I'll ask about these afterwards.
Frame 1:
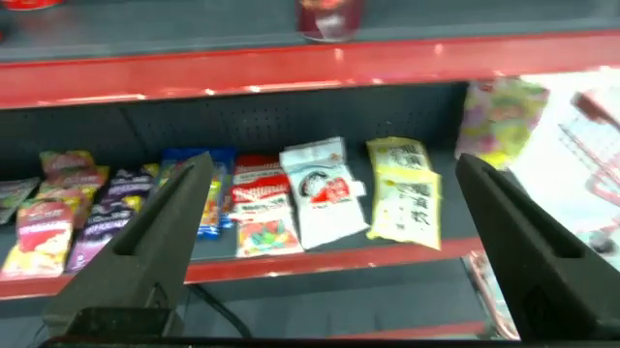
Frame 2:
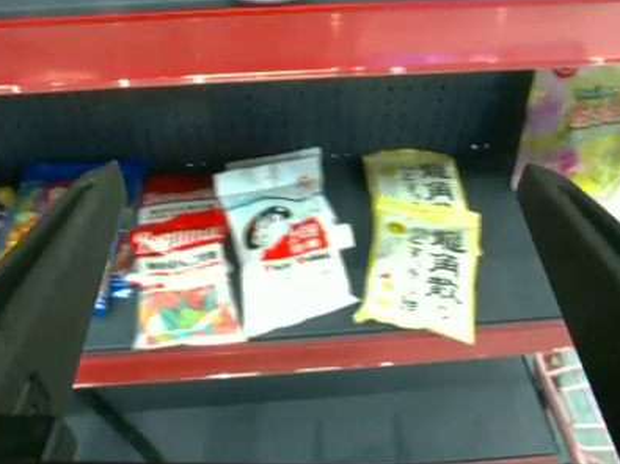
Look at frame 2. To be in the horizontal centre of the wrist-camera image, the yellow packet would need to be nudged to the left.
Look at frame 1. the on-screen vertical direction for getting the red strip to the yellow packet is down
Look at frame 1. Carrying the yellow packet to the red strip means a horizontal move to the left in the frame.
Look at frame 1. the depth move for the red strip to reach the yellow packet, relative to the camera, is farther
